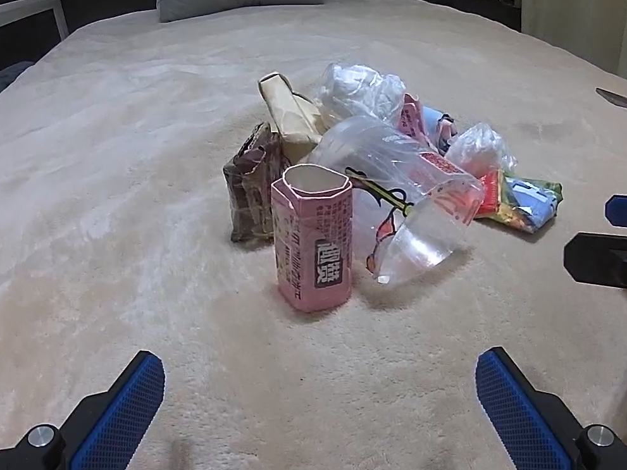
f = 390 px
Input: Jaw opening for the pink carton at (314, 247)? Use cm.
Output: 3.5cm
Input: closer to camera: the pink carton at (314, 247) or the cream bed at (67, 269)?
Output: the pink carton
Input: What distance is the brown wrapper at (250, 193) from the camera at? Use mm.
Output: 207mm
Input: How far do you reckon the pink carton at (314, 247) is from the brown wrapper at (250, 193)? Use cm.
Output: 6.3cm
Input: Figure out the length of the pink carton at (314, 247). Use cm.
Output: 7.0cm
